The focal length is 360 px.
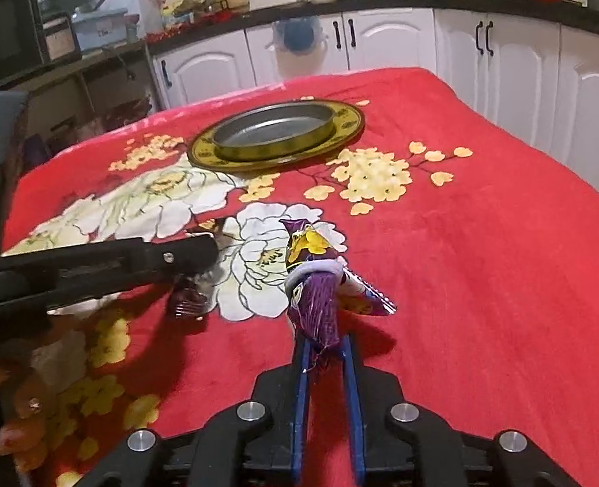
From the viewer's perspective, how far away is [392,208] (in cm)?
24.5

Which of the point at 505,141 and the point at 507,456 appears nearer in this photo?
the point at 507,456

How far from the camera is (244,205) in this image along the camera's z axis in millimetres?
279

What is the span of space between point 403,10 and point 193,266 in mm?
1556

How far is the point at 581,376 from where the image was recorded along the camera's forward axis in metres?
0.116

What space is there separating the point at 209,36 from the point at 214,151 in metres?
1.259

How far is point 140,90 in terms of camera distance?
1.388 metres

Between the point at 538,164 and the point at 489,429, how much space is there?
240 millimetres

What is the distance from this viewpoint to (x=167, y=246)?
0.176 metres

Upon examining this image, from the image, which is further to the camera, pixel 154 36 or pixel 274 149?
pixel 154 36

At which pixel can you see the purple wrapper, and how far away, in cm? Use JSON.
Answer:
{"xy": [315, 295], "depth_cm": 12.2}

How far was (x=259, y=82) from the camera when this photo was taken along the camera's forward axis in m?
1.434

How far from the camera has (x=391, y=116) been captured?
0.369 meters

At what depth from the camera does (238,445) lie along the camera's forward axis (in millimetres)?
67

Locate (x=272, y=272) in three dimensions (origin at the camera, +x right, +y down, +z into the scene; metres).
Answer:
(-0.016, 0.017, 0.213)

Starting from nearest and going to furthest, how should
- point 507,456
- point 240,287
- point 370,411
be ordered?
point 507,456 < point 370,411 < point 240,287

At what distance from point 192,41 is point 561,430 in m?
1.644

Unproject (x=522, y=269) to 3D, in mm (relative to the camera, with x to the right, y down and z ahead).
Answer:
(128, 14, 174)
